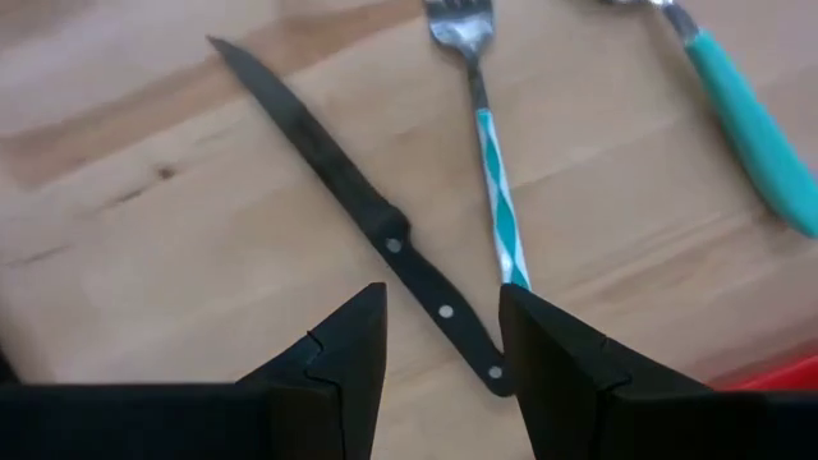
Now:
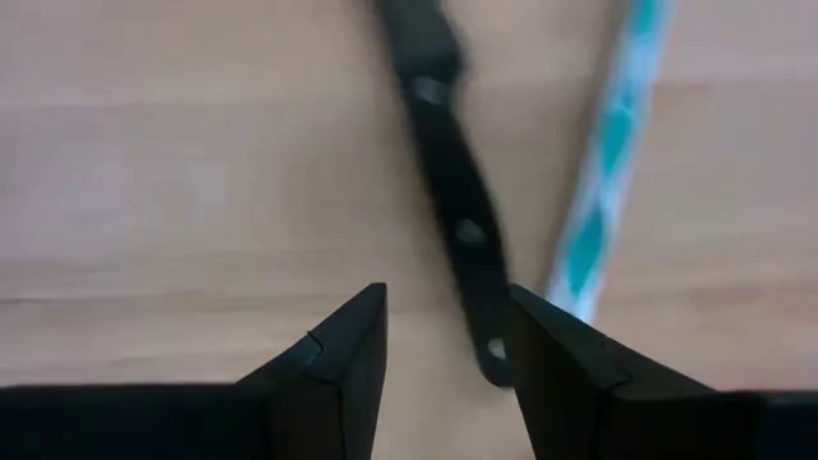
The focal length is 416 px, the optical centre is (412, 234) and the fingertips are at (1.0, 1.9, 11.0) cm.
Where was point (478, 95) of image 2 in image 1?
[424, 235]
